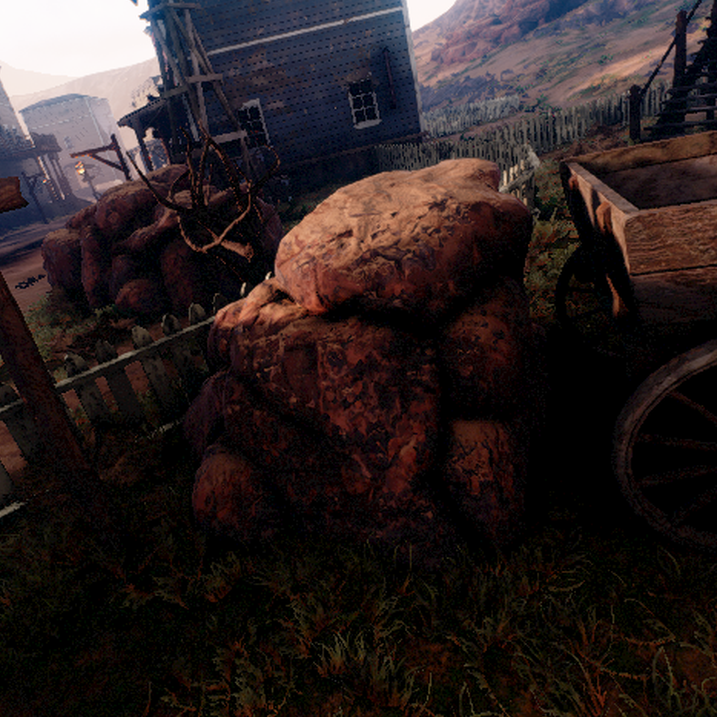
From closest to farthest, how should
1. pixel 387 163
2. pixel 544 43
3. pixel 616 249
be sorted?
pixel 616 249 < pixel 387 163 < pixel 544 43

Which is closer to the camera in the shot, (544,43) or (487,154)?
(487,154)

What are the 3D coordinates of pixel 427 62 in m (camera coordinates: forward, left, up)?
(54.23, -8.01, 34.42)

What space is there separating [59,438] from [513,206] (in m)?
2.88

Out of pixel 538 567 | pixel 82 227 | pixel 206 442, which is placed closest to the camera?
pixel 538 567

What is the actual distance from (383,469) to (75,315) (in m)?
7.81

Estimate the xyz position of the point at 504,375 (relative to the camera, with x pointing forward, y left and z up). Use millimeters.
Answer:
(2631, -768, -76)

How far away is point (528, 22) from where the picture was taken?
45032mm

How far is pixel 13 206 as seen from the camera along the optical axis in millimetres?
2275

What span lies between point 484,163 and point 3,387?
12.0 feet

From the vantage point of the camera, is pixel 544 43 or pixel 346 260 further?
pixel 544 43

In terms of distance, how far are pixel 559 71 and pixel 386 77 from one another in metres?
24.0

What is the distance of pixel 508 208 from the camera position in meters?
2.76

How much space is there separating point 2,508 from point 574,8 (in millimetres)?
57532

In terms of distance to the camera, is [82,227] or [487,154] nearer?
[82,227]

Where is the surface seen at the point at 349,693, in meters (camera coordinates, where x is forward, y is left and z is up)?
(2.18, 0.04, -1.38)

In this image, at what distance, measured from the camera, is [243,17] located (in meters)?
15.0

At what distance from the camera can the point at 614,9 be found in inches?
1593

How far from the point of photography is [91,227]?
793 cm

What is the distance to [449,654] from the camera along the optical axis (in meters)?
2.27

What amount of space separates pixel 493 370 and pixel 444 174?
133cm

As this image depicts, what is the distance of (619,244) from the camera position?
2.15 meters

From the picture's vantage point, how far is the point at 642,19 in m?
34.9
